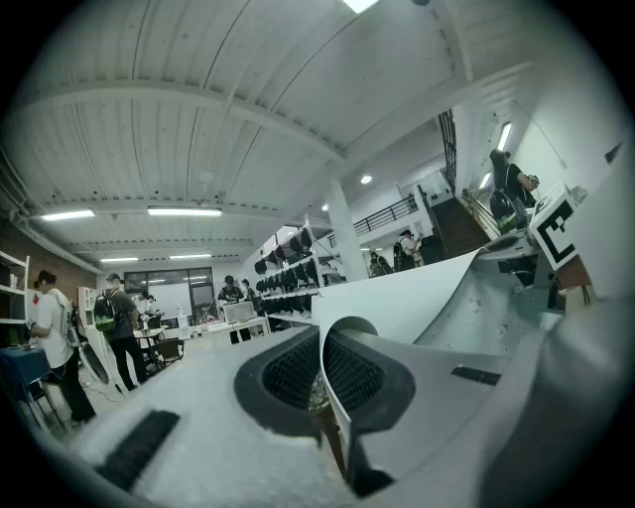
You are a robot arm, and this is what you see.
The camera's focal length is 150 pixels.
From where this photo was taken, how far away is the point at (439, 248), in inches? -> 99.6 in
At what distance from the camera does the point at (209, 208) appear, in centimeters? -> 203.2 cm
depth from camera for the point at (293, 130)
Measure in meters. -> 1.335 m
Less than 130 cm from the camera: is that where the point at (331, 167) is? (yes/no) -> No
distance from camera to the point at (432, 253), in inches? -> 101.3 in
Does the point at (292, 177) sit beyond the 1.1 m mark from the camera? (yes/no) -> Yes
